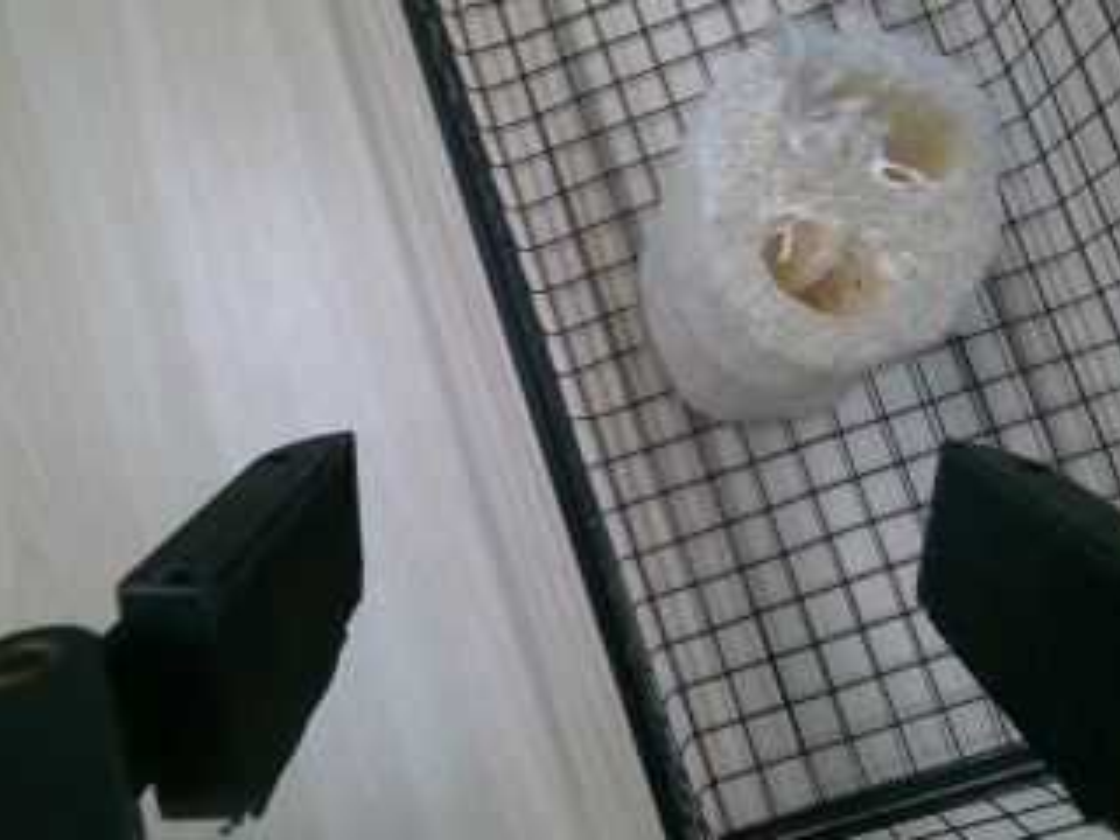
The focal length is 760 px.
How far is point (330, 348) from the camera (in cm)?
22.8
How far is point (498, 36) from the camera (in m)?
0.232
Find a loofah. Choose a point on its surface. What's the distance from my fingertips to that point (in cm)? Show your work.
Where the fingertips would meet: at (626, 464), depth ≈ 11.2 cm
Loofah: at (827, 218), depth ≈ 13.6 cm
Forward = object depth - fingertip depth = 13.6 - 11.2 = 2.4 cm
Right of the fingertips ≈ 3.8 cm
Down from the fingertips ≈ -4.2 cm
Total distance = sqrt(forward^2 + right^2 + down^2) = sqrt(2.4^2 + 3.8^2 + (-4.2)^2) = 6.2 cm
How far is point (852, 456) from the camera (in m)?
0.211
